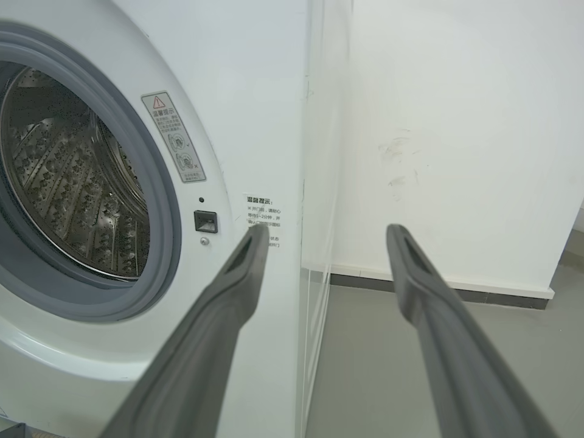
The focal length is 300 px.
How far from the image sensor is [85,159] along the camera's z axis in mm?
712

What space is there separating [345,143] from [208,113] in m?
0.60

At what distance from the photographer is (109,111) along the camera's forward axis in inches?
11.08

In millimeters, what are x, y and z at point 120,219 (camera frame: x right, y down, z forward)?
(-394, 0, 728)

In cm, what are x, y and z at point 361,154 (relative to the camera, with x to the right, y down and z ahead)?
(19.9, -18.5, 84.4)

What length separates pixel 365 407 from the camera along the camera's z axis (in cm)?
61.5

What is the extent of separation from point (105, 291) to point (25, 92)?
1.041 ft

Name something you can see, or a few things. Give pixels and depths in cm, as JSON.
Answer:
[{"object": "white wall", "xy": [452, 152], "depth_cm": 77.9}]

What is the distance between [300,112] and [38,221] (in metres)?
0.50

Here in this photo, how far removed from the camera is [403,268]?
3.51 inches

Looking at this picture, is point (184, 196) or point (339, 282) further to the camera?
point (339, 282)

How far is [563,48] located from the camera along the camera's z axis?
62.8 cm

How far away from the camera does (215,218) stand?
0.990 feet

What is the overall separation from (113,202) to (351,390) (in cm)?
69.7

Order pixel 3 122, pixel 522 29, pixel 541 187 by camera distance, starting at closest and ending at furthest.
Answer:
1. pixel 3 122
2. pixel 522 29
3. pixel 541 187

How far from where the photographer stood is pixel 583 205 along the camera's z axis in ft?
3.64

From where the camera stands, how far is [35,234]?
0.49 m

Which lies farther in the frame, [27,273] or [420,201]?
[420,201]
